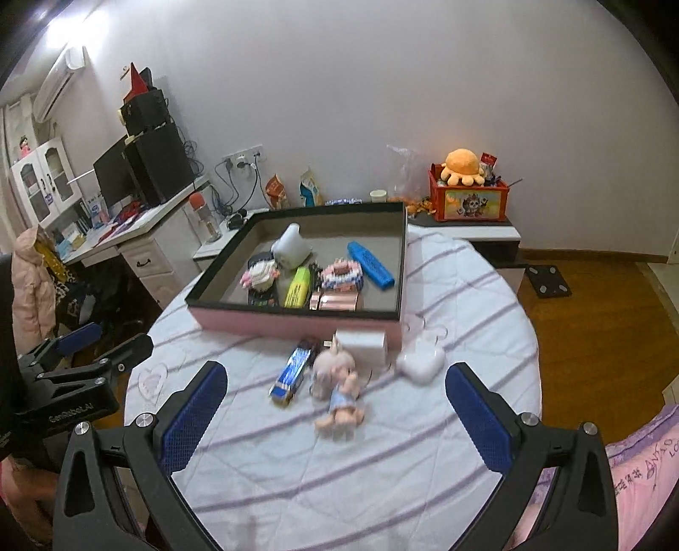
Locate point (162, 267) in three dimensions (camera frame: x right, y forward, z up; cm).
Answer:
(-78.4, 100.5, 10.5)

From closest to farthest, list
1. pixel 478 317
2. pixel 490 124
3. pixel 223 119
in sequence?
pixel 478 317, pixel 490 124, pixel 223 119

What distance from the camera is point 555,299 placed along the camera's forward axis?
102.7 centimetres

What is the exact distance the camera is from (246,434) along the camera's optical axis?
0.227 metres

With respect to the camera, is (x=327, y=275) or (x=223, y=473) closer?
(x=223, y=473)

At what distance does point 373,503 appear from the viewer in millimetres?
159

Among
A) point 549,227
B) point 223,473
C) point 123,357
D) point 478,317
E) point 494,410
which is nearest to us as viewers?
point 494,410

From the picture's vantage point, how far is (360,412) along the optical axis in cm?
22.0

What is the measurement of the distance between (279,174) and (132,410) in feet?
3.965

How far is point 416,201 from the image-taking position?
110.9 cm

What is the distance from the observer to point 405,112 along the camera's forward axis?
0.906 meters

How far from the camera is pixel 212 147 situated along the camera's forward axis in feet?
3.700

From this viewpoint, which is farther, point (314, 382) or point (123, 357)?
point (314, 382)

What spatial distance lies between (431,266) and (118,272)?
6.300ft

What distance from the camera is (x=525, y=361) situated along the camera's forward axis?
217mm

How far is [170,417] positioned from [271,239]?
45.4cm

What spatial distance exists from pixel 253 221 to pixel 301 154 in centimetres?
82.9

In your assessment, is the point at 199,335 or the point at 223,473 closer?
the point at 223,473

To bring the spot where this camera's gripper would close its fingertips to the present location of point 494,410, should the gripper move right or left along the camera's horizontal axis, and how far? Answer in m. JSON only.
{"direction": "right", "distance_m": 0.052}

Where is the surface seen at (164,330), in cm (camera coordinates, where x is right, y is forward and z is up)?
(-27.9, 36.3, -6.5)

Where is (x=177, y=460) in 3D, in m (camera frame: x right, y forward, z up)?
(-0.050, 0.059, -0.054)

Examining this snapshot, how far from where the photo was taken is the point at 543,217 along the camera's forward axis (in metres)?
1.072

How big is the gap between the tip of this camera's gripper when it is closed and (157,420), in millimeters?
89

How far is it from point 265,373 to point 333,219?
281 mm

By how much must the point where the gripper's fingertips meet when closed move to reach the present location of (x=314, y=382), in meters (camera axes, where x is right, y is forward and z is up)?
(-0.022, 0.132, -0.059)

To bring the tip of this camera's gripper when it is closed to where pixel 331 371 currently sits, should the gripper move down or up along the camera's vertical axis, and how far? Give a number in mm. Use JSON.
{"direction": "down", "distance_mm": 34}

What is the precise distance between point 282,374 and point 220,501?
15.5 cm
